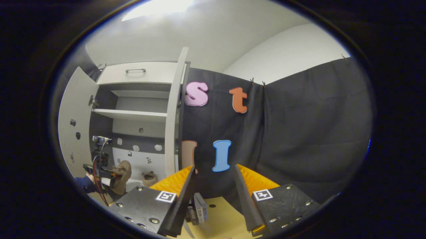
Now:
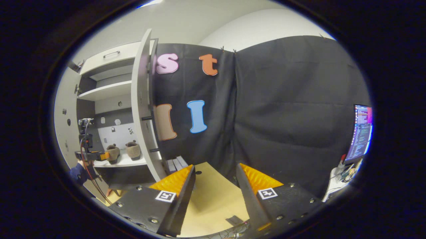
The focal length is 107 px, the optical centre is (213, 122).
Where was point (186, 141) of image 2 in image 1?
[207, 178]
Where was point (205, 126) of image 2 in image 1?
[228, 166]
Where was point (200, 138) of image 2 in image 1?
[221, 177]
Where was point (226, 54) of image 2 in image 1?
[255, 88]
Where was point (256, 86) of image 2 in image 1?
[285, 127]
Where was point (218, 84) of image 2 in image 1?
[246, 123]
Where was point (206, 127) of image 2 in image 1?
[229, 167]
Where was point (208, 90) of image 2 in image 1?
[236, 129]
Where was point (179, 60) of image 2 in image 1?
[209, 92]
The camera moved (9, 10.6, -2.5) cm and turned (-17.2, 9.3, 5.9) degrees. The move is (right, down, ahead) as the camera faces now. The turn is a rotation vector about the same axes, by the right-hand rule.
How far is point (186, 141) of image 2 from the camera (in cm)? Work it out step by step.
In image 1: (207, 178)
Lens distortion: too large to triangulate
Depth ≈ 94.3 cm
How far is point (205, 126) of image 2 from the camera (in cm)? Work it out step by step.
In image 1: (228, 166)
Lens distortion: too large to triangulate
Depth ≈ 100.1 cm
